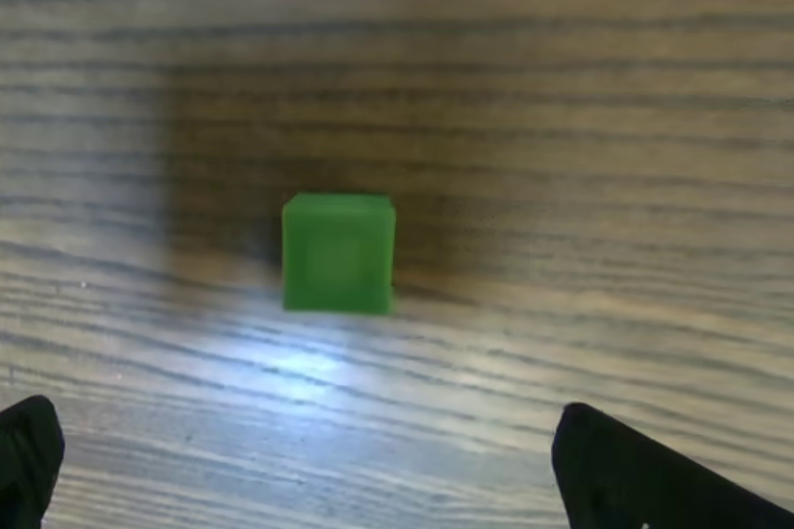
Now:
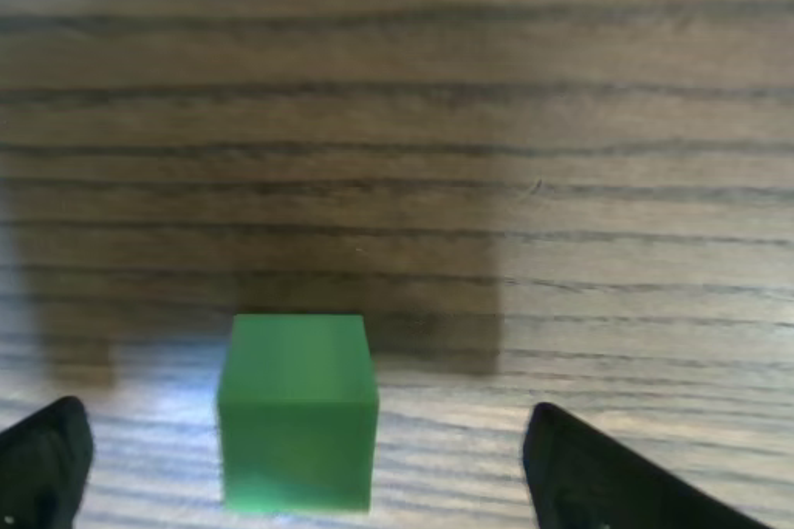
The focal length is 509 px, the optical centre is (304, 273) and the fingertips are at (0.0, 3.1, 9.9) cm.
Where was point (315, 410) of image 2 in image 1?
[350, 221]
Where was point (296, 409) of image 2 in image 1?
[337, 220]
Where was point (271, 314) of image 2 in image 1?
[321, 191]
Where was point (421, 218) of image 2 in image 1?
[429, 118]
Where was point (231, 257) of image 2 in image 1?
[295, 149]
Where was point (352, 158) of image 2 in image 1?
[382, 74]
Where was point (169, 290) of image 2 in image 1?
[252, 174]
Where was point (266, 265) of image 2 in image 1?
[321, 154]
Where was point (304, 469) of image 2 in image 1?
[342, 276]
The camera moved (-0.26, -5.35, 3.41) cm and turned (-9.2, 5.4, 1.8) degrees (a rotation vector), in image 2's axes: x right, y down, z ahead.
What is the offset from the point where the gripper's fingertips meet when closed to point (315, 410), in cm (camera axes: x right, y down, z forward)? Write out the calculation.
In image 1: (350, 221)
Lens distortion: small
Corrected for the turn = (350, 221) rotated by (9.2, -5.4, -1.8) degrees = (299, 136)
Disparity in y = 136 - 410 = -274 px
Pixels from centre = 136 - 273 = -137 px
Depth = (focal length × move down - pixels from centre × move ahead) / disparity = (509 × (-5.35) - (-137) × 3.41) / (-274) = (-2723.15 - (-467.17)) / (-274) = -2255.98 / (-274) = 8.2 cm
Right of the camera = (x - centre x) × depth / focal length = (315 - 304) × 8.2 / 509 = 0.2 cm
Down from the camera = (y - centre y) × depth / focal length = (410 - 273) × 8.2 / 509 = 2.2 cm
From the fingertips = (right, down, depth) - fingertips = (0.2, 2.2, 8.2) - (0.0, 3.1, 9.9) = (0.2, -0.9, -1.7) cm
Between the fingers? maybe
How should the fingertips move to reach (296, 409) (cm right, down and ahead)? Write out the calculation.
In image 1: (337, 220)
Lens distortion: small
Corrected for the turn = (337, 220) rotated by (9.2, -5.4, -1.8) degrees = (286, 135)
Disparity in y = 135 - 409 = -274 px
Pixels from centre = 135 - 273 = -138 px
Depth = (focal length × move down - pixels from centre × move ahead) / disparity = (509 × (-5.35) - (-138) × 3.41) / (-274) = (-2723.15 - (-470.58)) / (-274) = -2252.57 / (-274) = 8.2 cm
Right of the camera = (x - centre x) × depth / focal length = (296 - 304) × 8.2 / 509 = -0.1 cm
Down from the camera = (y - centre y) × depth / focal length = (409 - 273) × 8.2 / 509 = 2.2 cm
From the fingertips = (right, down, depth) - fingertips = (-0.1, 2.2, 8.2) - (0.0, 3.1, 9.9) = (-0.1, -0.9, -1.7) cm
Between the fingers? maybe
